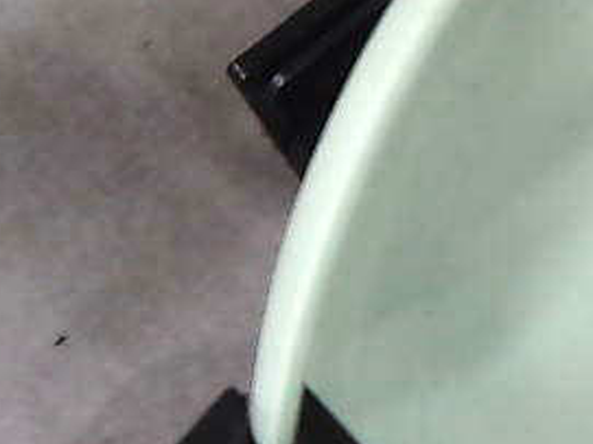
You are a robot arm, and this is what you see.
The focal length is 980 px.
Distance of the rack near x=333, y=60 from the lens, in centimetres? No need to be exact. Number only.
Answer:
31
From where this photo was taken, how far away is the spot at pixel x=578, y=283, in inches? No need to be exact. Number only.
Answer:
6
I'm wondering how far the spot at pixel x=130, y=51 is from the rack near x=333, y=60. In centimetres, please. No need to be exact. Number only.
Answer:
12
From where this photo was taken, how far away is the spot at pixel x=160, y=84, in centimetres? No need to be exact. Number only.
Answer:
39
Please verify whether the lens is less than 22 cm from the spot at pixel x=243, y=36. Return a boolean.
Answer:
False
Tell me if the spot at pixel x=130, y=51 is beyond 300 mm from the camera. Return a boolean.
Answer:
True
